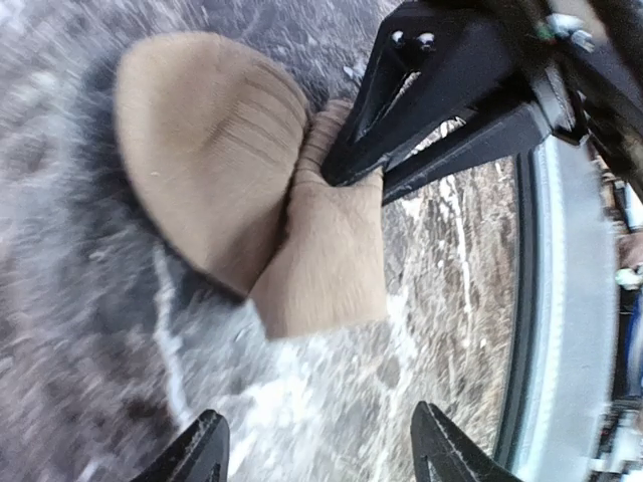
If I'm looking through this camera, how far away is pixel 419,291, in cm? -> From the viewpoint of this photo, pixel 419,291 is 17.2 cm away.
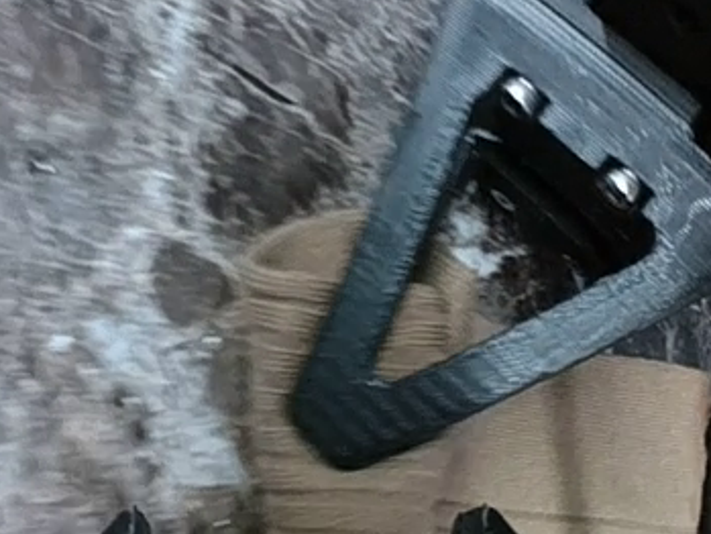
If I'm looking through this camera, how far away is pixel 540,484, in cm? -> From the viewpoint of this photo, pixel 540,484 is 14.7 cm away.
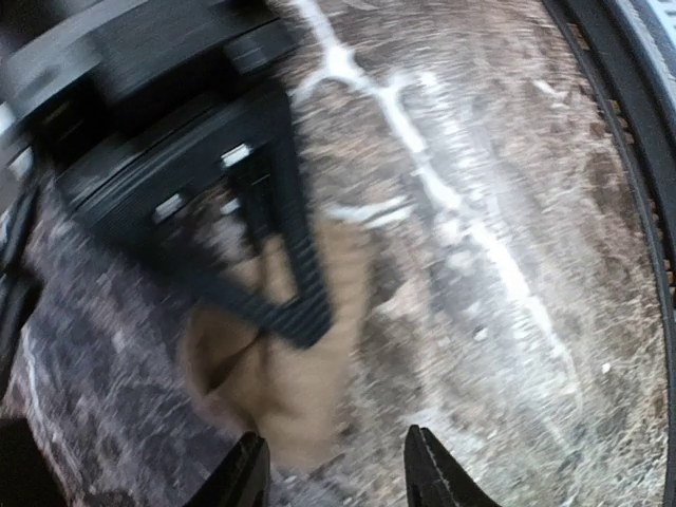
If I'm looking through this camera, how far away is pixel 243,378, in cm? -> From the viewpoint of this photo, pixel 243,378 is 12.9 cm away.
